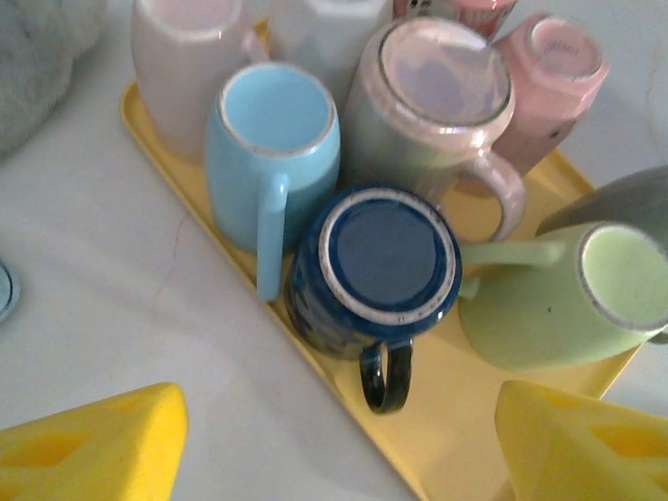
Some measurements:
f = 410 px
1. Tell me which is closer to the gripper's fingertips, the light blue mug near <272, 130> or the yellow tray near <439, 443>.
The light blue mug.
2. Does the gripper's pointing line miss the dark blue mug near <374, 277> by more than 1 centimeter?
Yes.
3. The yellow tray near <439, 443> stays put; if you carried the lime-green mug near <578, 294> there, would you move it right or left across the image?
Left.
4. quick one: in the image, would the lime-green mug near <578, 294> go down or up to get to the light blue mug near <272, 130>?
Up.
